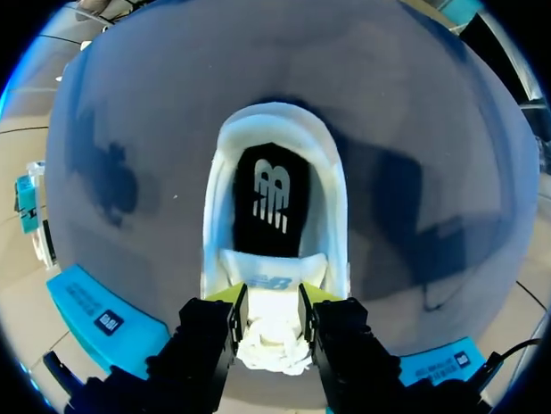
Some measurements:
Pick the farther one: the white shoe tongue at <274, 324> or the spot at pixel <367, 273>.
The spot at pixel <367, 273>.
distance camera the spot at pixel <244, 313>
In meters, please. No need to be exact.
0.09 m.
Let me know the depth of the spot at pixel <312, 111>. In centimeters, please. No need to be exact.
17 cm.
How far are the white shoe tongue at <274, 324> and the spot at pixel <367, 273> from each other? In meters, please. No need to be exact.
0.13 m.
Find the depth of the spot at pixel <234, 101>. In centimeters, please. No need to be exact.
17 cm.
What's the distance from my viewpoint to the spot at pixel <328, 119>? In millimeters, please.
168 mm.
